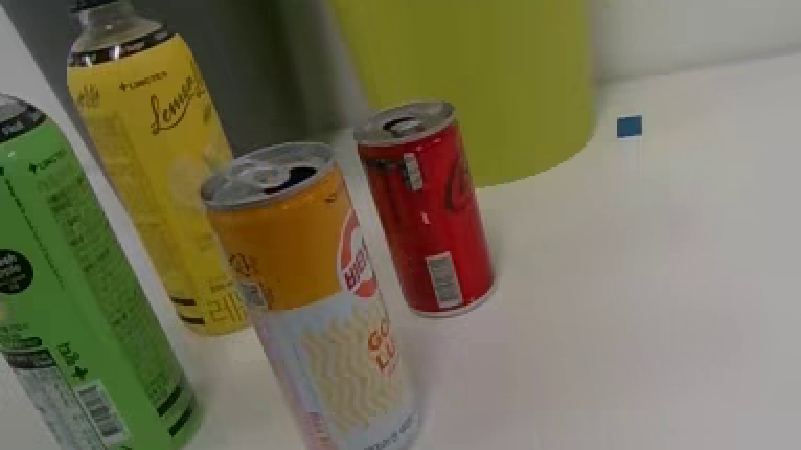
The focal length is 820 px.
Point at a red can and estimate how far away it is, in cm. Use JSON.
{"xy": [429, 208], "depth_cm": 40.9}
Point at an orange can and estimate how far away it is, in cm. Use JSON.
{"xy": [318, 308], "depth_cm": 31.0}
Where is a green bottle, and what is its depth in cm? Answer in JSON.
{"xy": [72, 308], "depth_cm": 33.8}
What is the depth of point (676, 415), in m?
0.345
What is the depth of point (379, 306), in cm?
33.5
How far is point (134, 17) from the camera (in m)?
0.412
